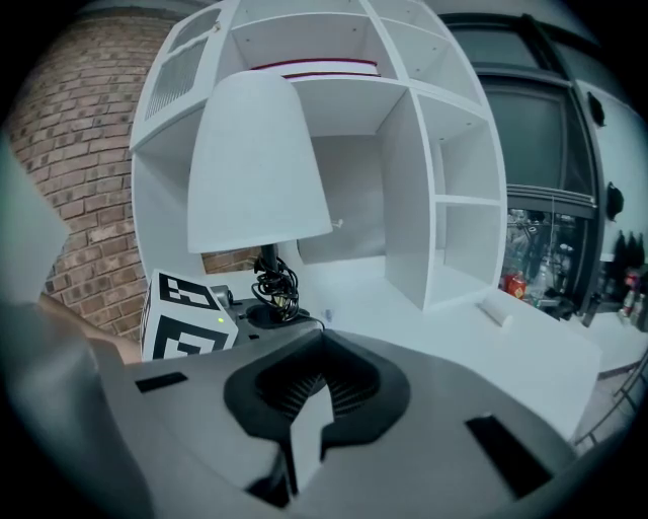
Of the pair the point at (320,399) and the shade near (257,163), the one farther out is the point at (320,399).
The range from the camera to the point at (252,249) is 779 millimeters.
The point at (288,285) is at a depth of 189 millimeters.
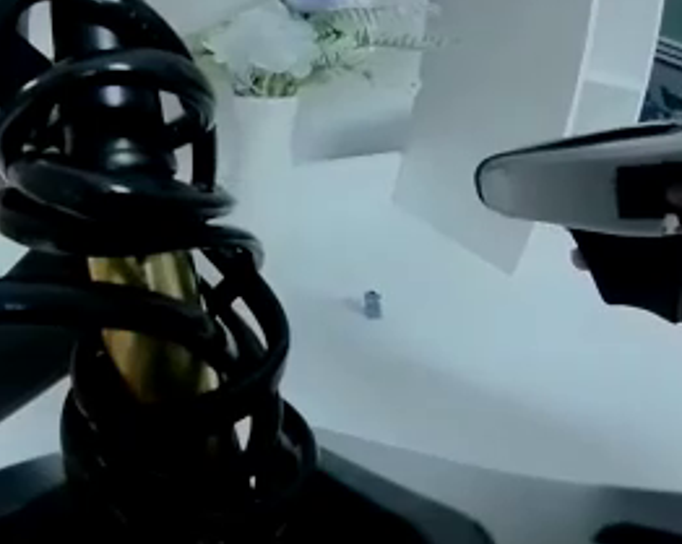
Of the pair the point at (456,131) and the point at (311,404), the one farther out is the point at (456,131).
The range from the camera to the point at (571,206) is 161 millimeters.
The point at (490,118) is at a depth of 475 millimeters.
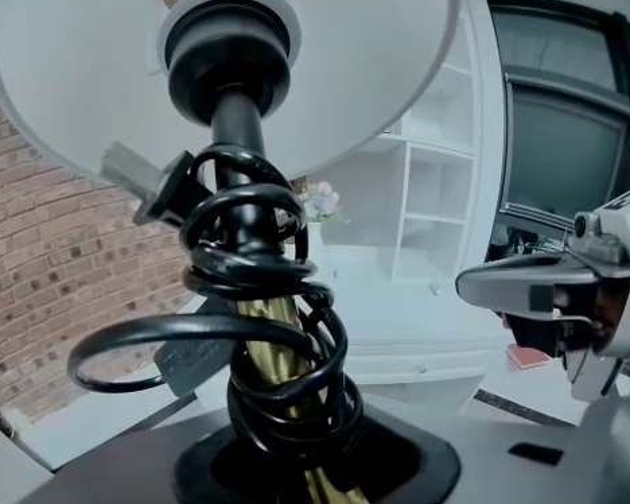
Of the pair the point at (152,244) and the point at (478,322), the one farther out is the point at (152,244).
The range from the camera to the point at (154,271) is 750 millimeters.
The point at (393,363) is at a depth of 444 millimeters.
